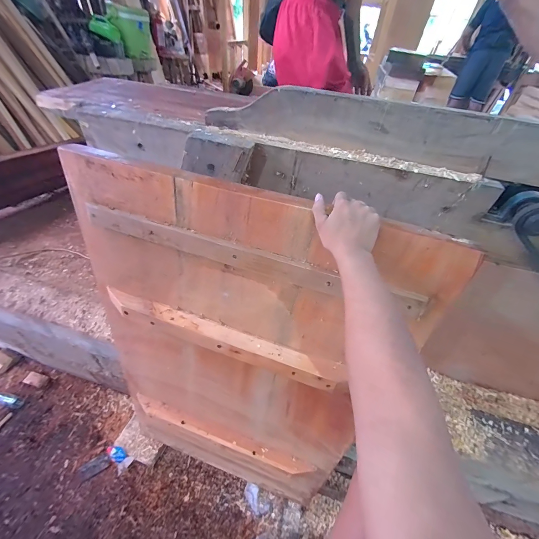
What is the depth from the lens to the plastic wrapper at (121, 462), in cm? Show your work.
Edges: (108, 446), (123, 472)
Real span across the line of sight ≈ 13.7 cm
Apparent span = √((123 − 108)² + (472 − 446)²) = 30 px
Focal length ≈ 260 px
Distance from the camera = focal length × real span ÷ apparent span = 260 × 13.7 ÷ 30 = 118.7 cm
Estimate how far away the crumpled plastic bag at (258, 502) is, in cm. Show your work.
Edges: (247, 483), (264, 515)
Real span across the line of sight ≈ 16.0 cm
Apparent span = √((264 − 247)² + (515 − 483)²) = 36 px
Distance from the camera = focal length × real span ÷ apparent span = 260 × 16.0 ÷ 36 = 115.6 cm
